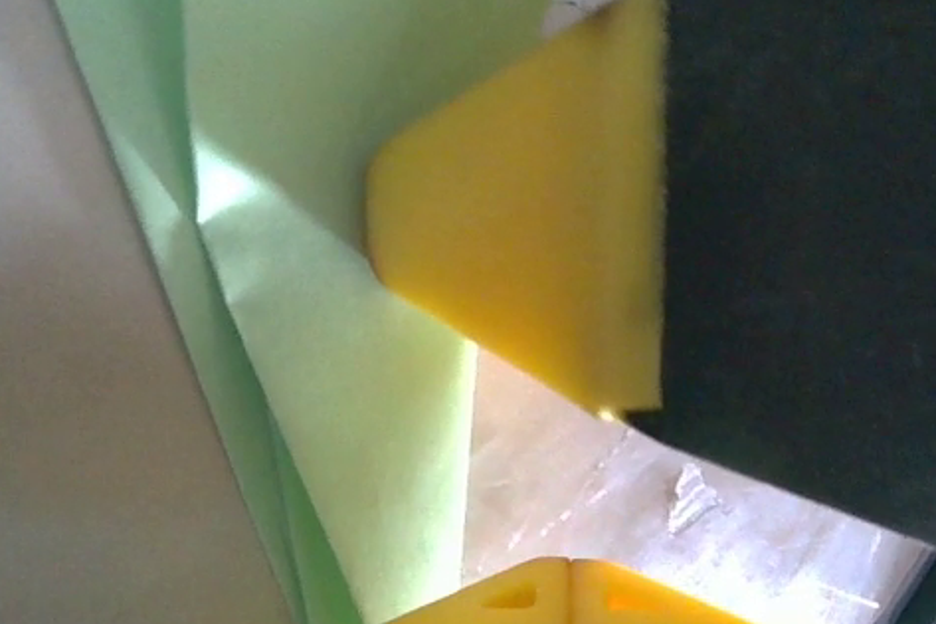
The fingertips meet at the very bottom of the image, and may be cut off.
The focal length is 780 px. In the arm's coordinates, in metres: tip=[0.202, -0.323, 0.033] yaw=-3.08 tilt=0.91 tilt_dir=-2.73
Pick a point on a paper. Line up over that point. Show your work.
Paper: pixel (339, 12)
Where the gripper would land: (454, 548)
Error right in the picture ~ -0.015 m
Error up in the picture ~ 0.067 m
Picture right, in the arm's axes = (cos(yaw), sin(yaw)) = (cos(-3.08), sin(-3.08)) = (-0.998, -0.062)
Picture up, in the arm's axes = (-sin(yaw), cos(yaw)) = (0.062, -0.998)
Move = error right * picture right + error up * picture up = -0.015 * (-0.998, -0.062) + 0.067 * (0.062, -0.998) = (0.019, -0.066) m
Goal = tip + move = (0.202, -0.323) + (0.019, -0.066) = (0.221, -0.389) m
Length of the move = sqrt(0.019**2 + (-0.066)**2) = 0.069 m
Lined up before the move (within 0.02 m)? 0.069 >= 0.02, so no
